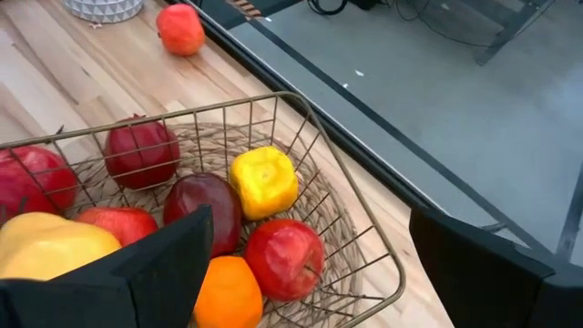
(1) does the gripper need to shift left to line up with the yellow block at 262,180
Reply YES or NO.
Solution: YES.
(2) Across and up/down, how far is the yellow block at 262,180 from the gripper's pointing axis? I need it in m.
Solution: 0.039 metres to the left, then 0.069 metres down.
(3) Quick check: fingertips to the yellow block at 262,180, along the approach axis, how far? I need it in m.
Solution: 0.190 metres.
